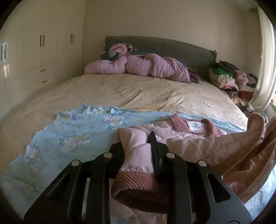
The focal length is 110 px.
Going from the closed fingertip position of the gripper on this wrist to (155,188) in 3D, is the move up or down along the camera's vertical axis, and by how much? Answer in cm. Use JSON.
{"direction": "down", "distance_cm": 1.9}

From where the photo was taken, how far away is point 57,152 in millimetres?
270

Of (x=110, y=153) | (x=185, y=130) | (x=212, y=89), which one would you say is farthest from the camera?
(x=212, y=89)

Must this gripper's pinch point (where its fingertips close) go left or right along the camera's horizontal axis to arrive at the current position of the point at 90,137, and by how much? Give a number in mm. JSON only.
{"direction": "left", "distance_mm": 177}

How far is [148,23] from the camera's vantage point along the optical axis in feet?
5.10

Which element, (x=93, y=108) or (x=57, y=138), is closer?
(x=57, y=138)

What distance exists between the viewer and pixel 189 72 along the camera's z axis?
4.085 ft

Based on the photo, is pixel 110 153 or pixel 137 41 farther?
pixel 137 41

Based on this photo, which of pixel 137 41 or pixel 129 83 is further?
pixel 137 41

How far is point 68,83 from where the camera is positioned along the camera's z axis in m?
0.91

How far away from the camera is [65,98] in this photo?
62.9 centimetres

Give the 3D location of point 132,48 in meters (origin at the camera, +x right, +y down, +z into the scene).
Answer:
(-0.083, -0.878, 1.338)

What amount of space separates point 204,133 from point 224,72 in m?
1.49

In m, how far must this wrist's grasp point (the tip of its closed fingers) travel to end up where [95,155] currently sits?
0.24

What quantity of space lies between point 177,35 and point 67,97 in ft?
6.71

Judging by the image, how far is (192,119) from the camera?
1.540ft

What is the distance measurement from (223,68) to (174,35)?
1095 millimetres

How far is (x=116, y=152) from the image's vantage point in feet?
0.28

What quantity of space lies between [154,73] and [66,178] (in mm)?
1272

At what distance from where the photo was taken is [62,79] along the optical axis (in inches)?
68.90

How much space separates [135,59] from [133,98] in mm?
778

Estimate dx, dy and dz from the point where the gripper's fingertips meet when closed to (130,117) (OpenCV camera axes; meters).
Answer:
(-0.033, -0.001, 0.341)

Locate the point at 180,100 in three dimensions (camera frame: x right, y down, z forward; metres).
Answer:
(0.300, -0.065, 0.706)

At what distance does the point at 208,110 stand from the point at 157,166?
2.436ft

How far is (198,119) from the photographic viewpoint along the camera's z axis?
18.52 inches

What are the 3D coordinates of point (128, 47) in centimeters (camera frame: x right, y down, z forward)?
(-13.8, -90.6, 133.9)

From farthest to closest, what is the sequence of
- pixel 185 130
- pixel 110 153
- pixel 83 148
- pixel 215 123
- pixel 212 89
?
pixel 212 89 → pixel 215 123 → pixel 185 130 → pixel 83 148 → pixel 110 153
